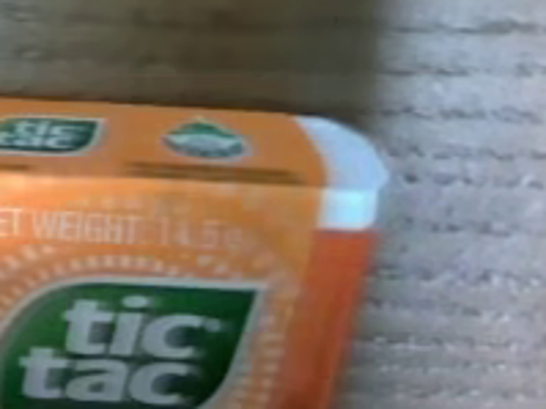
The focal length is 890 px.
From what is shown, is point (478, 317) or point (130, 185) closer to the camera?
point (130, 185)

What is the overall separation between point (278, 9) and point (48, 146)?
2.4 cm

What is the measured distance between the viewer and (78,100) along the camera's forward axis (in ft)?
0.261

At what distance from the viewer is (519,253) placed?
0.096m

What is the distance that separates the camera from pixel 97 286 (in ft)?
0.229

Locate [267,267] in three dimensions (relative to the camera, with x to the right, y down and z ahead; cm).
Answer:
(-0.1, 0.5, 7.3)

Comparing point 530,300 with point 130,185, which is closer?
point 130,185

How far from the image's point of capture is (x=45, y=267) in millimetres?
68

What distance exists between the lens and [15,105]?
0.253ft

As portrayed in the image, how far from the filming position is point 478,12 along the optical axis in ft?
0.272

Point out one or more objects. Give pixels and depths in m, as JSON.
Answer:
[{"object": "orange mint box", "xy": [135, 355], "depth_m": 0.074}]

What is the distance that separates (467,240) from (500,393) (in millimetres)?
20

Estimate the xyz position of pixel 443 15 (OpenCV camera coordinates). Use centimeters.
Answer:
(1.4, -1.7, 8.2)

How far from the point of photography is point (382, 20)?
8.2cm

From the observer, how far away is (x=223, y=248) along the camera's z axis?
7.1 centimetres

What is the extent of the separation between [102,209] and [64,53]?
0.018m
